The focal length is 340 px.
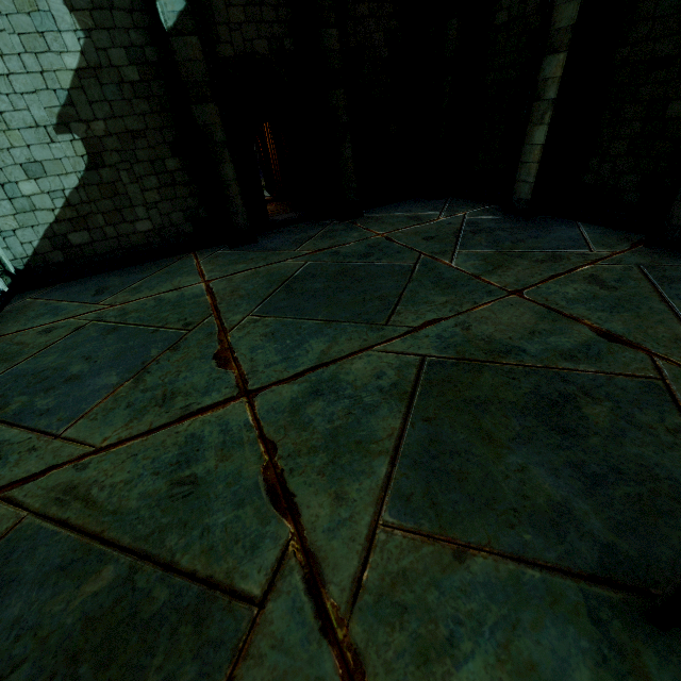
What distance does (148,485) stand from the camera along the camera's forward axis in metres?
3.14

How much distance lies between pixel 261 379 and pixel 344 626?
269 centimetres

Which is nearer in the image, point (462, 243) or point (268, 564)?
point (268, 564)

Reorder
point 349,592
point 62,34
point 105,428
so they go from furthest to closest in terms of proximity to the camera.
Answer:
point 62,34, point 105,428, point 349,592

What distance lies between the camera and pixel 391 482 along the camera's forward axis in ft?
9.51

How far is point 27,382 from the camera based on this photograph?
4770 millimetres

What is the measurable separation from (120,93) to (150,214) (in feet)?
8.15

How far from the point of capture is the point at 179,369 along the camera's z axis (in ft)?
15.1

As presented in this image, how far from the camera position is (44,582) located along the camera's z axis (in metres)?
2.54

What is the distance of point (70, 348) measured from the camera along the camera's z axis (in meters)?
5.43

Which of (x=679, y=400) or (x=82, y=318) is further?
(x=82, y=318)

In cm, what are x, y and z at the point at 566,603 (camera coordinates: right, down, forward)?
(139, 162, 210)

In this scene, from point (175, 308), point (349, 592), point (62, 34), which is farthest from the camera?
point (62, 34)

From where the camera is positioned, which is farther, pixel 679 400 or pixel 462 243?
pixel 462 243

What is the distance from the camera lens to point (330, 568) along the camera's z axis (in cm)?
241

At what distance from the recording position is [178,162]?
8.30 m

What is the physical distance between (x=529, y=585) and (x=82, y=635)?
2.94m

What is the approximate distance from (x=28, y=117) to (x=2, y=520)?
806cm

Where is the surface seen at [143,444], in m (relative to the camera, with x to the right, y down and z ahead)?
(-2.07, 1.09, 3.58)

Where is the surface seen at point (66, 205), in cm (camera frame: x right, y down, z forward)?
(-624, -307, 776)

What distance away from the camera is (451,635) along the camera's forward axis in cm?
203

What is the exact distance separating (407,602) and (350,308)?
4.00 metres

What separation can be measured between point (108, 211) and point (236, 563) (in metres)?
8.76
